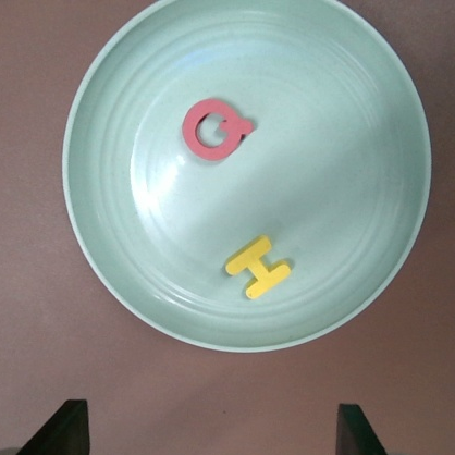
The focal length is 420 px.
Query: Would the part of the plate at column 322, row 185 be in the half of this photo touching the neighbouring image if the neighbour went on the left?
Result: no
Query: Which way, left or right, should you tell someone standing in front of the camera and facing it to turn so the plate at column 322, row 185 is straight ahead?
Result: left
